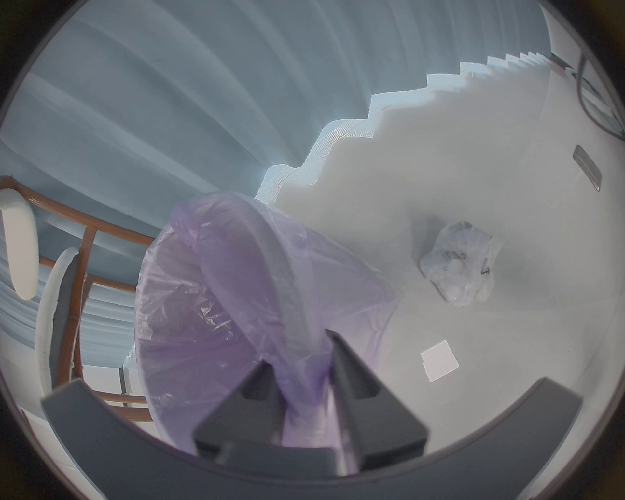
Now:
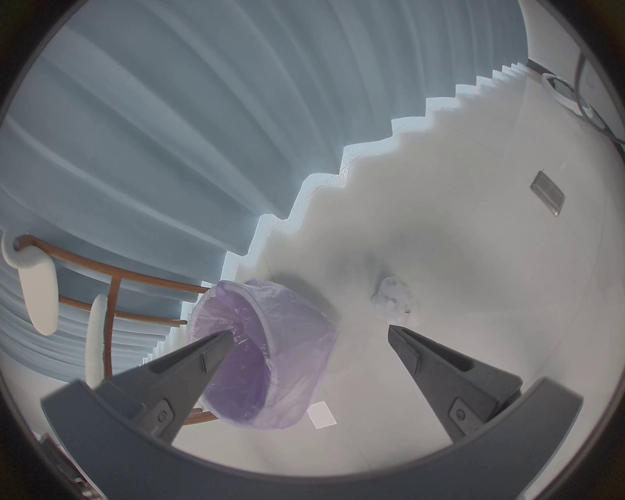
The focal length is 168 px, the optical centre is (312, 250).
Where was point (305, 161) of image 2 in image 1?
[327, 103]
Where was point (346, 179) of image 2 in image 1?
[373, 129]
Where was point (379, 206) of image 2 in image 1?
[419, 153]
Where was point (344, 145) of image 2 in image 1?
[372, 92]
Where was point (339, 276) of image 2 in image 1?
[370, 234]
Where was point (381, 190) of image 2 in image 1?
[420, 138]
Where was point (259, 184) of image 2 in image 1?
[271, 117]
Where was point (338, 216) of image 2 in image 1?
[367, 165]
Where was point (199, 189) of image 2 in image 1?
[196, 123]
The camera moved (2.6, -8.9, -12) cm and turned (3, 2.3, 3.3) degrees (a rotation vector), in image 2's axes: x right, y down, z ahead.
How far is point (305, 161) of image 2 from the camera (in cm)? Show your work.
In image 1: (327, 103)
Lens distortion: too large to triangulate
Depth ≈ 49.7 cm
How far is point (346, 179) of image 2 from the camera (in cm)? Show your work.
In image 1: (373, 129)
Lens distortion: too large to triangulate
Depth ≈ 53.1 cm
